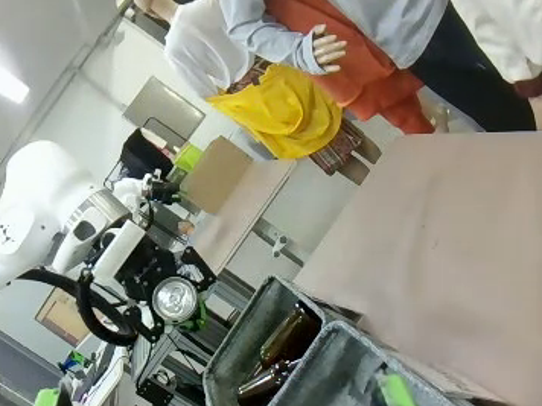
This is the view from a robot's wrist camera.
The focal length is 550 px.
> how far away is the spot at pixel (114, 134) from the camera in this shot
16 feet
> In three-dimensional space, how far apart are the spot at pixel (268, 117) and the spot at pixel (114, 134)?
10 feet
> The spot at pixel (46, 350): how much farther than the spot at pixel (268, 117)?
8 feet
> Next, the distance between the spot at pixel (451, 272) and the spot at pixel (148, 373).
6 feet
